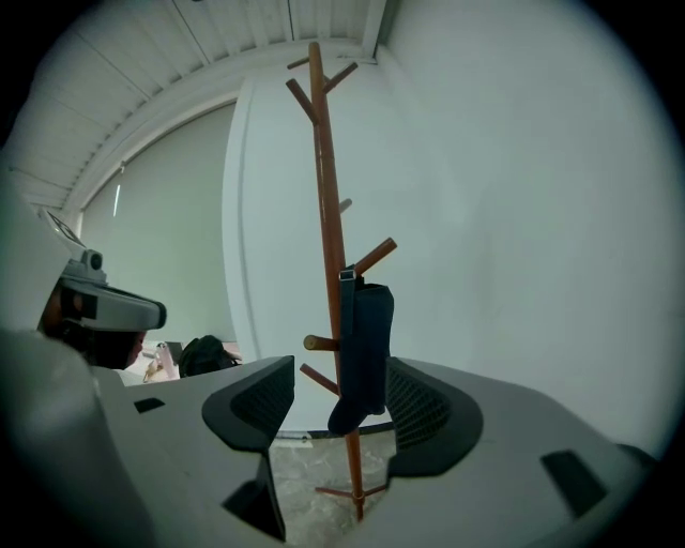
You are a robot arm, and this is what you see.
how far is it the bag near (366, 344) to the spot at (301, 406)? Roughly 819 millimetres
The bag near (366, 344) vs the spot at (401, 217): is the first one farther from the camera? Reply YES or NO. NO
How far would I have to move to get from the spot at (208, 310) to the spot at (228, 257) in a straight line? Roughly 471 millimetres
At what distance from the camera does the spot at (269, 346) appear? Roughly 724 millimetres
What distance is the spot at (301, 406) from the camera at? Roughly 666 millimetres
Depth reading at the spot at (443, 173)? Roughly 582 millimetres
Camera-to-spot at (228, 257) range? Roughly 690 millimetres
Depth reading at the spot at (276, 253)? Roughly 704 millimetres
